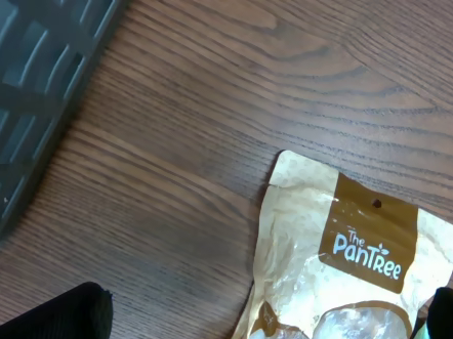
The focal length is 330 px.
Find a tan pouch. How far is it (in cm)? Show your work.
Location: (357, 252)
Endpoints: (255, 259), (423, 303)
Size in the image = √((423 − 255)² + (303 − 259)²) = 174 px
True size ≈ 12.5 cm
Depth = focal length × true size / size in the image = 330 × 12.5 / 174 = 23.7 cm
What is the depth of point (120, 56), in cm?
22.1
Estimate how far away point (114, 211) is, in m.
0.228
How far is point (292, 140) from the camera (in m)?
0.236
